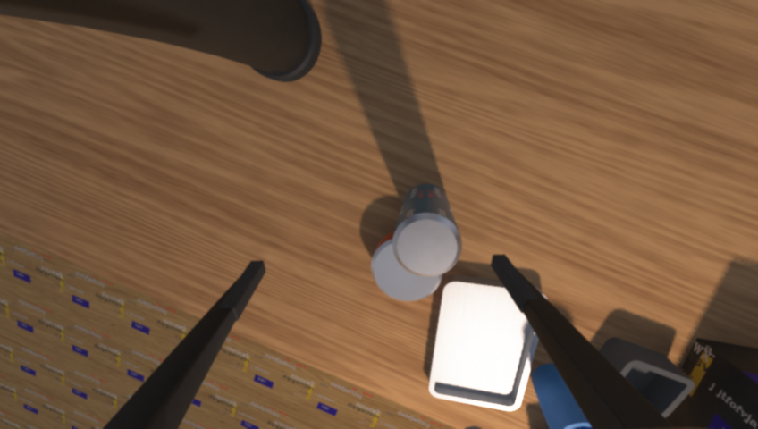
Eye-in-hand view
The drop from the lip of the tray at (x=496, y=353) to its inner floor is 11 mm.
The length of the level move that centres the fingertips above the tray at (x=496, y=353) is 235 mm.
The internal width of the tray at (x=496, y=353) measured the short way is 108 mm.
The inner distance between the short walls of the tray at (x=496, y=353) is 170 mm.
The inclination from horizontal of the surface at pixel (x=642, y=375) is 0°.
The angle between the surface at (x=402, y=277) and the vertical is 90°.
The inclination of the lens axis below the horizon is 72°.
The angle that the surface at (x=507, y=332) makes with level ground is 0°.
